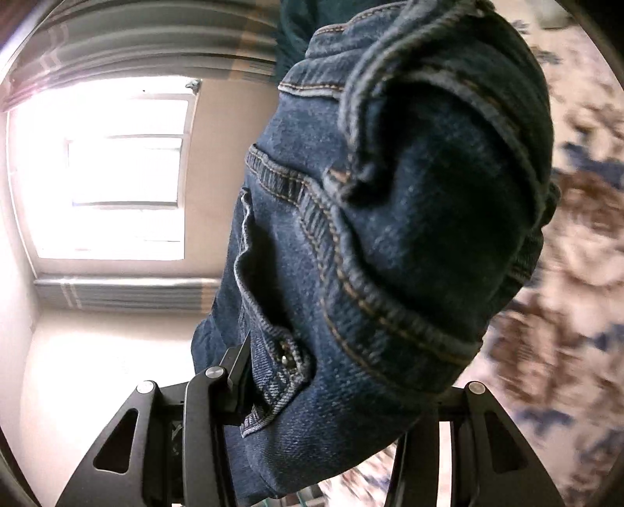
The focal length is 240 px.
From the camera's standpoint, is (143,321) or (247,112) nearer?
(247,112)

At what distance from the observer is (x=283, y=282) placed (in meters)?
0.083

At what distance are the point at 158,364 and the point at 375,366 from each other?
2336mm

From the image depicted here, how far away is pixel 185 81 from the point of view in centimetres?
107.1

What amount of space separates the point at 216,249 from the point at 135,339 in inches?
49.41

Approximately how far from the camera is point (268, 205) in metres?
0.088

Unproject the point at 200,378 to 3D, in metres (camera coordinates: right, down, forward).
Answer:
(-0.041, 0.042, 0.074)

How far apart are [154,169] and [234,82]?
2.868 feet

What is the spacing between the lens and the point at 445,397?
0.068 metres

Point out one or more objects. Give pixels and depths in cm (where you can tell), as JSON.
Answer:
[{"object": "metal button", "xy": [287, 353], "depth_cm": 7.3}, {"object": "bright window", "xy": [117, 176]}, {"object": "jeans", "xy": [390, 234], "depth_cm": 5.1}]

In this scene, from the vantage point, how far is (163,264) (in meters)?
1.799

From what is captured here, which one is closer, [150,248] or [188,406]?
[188,406]

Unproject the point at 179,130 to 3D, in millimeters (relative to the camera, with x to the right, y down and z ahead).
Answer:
(-942, -944, 1300)

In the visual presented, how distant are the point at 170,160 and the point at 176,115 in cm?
34.8

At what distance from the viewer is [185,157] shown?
1.349 m

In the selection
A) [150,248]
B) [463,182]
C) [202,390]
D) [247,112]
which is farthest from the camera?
[150,248]

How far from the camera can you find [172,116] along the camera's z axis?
3.980 feet

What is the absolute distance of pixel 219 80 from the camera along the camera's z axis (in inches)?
41.67
